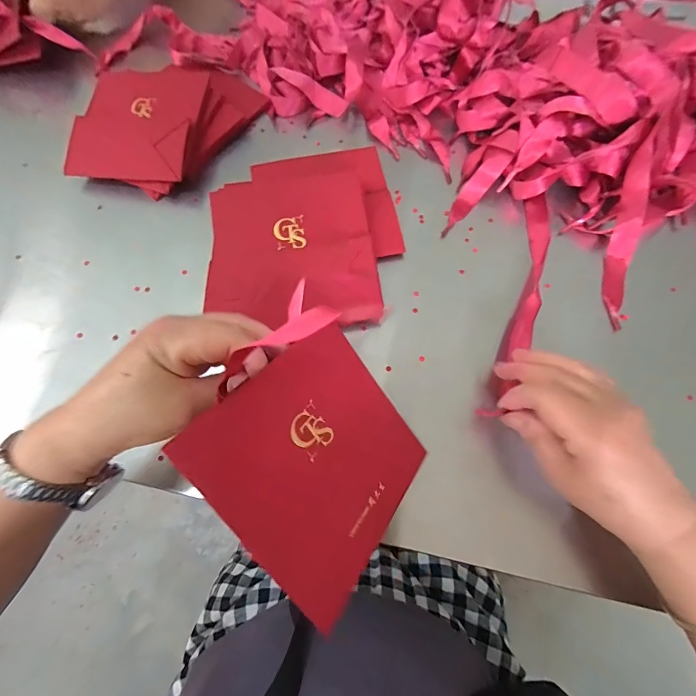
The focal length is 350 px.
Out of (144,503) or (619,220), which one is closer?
(619,220)

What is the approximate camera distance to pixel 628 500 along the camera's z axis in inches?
8.27

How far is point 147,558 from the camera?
95.8cm

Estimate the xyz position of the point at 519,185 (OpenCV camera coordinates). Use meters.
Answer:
(0.176, -0.166, 0.358)

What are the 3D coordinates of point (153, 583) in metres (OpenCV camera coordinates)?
(-0.522, 0.632, 0.937)

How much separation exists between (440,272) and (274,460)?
0.235 metres

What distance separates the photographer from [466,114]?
1.243 ft

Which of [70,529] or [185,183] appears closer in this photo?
[185,183]

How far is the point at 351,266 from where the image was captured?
302mm

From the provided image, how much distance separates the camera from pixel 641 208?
0.320 meters

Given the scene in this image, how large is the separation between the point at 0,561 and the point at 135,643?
1054mm

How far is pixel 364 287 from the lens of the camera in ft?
0.985

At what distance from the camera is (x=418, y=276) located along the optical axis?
34.0 centimetres

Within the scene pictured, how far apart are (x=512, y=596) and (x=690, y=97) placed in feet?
4.206

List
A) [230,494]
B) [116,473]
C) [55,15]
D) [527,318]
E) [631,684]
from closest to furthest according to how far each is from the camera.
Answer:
[230,494], [116,473], [527,318], [55,15], [631,684]

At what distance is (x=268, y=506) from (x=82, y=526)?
1.163 meters

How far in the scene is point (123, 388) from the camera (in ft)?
0.613

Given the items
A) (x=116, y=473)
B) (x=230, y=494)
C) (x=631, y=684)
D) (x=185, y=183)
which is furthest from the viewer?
(x=631, y=684)

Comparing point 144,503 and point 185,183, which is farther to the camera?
point 144,503

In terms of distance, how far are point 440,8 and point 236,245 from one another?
331mm

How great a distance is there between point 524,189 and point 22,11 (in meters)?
0.640

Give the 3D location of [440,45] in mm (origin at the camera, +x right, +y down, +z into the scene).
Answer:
(104, -341, 394)

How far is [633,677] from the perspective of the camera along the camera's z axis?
88.0 centimetres
